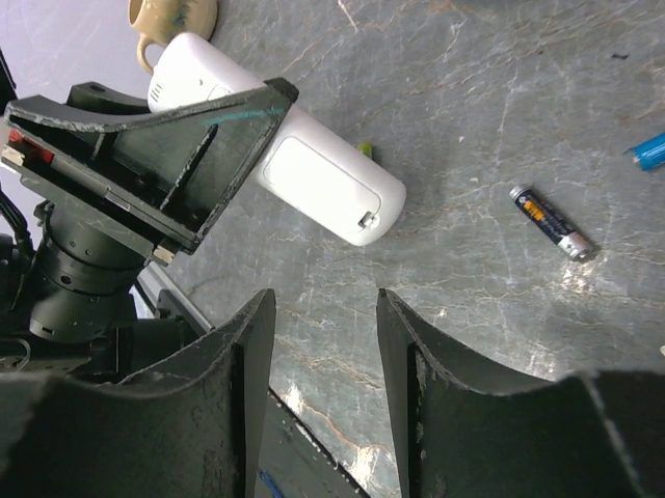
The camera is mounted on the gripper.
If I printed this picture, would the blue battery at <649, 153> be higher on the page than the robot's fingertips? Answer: Yes.
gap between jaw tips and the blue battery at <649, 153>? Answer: 13.3 centimetres.
